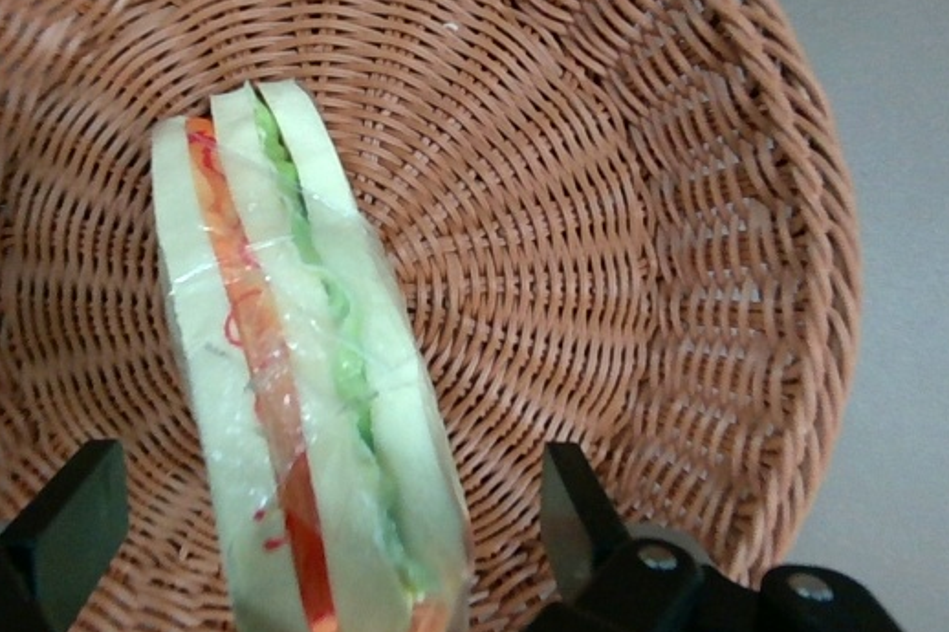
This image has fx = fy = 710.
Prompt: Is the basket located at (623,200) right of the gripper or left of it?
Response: right

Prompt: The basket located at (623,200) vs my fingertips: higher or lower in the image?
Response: higher

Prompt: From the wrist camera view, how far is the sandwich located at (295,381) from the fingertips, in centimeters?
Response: 2.7 centimeters

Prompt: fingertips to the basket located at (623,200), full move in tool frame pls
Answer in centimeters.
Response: 8.8 centimeters to the right, 4.9 centimeters up, 7.6 centimeters forward

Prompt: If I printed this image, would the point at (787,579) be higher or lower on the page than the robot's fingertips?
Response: lower

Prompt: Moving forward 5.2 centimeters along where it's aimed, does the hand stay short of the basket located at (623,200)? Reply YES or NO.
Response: YES

